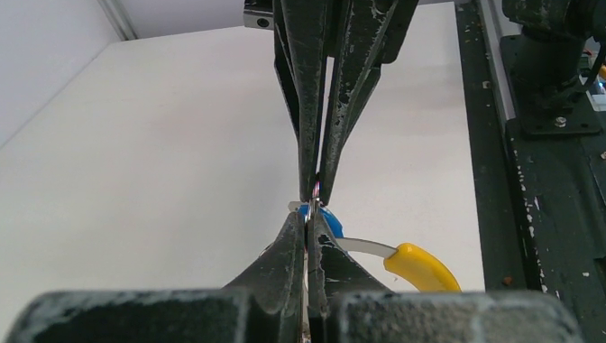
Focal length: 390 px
Input: the depth at the point at (236,58)? No need to be exact.
Output: 66 centimeters
Input: Distance from camera: which is greater, the point at (16,184) or the point at (389,199)?
Output: the point at (16,184)
Input: Distance from camera to the point at (336,141): does it exceed 7 centimeters?
Output: yes
Input: What distance is the point at (471,162) from the camera at? No need to be exact.
Output: 39 centimeters
